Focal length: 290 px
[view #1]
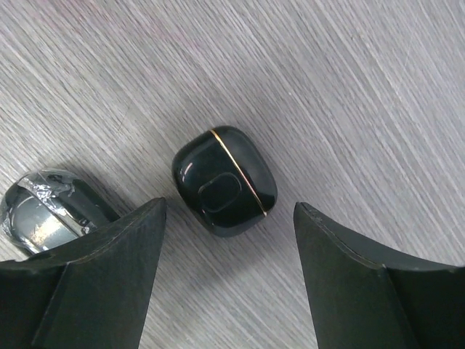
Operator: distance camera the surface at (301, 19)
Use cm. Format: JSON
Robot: {"answer_cm": 15.8}
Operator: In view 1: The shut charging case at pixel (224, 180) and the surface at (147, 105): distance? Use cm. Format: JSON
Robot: {"answer_cm": 5.7}
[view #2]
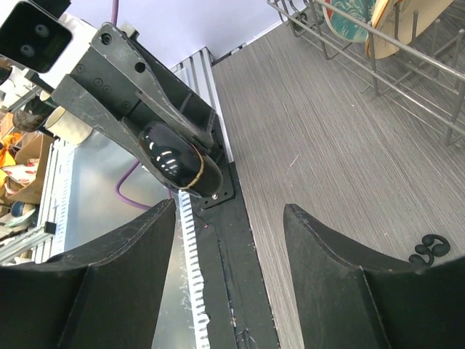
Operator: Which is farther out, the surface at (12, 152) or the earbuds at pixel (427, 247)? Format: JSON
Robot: {"answer": "surface at (12, 152)"}
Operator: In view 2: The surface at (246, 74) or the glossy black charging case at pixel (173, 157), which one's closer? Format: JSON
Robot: {"answer": "glossy black charging case at pixel (173, 157)"}
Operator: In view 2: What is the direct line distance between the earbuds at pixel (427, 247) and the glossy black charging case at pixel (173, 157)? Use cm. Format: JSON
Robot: {"answer_cm": 32.2}
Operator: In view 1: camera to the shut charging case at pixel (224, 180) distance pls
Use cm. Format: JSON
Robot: {"answer_cm": 13.0}
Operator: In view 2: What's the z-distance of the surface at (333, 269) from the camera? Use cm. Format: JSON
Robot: {"answer_cm": 7.6}
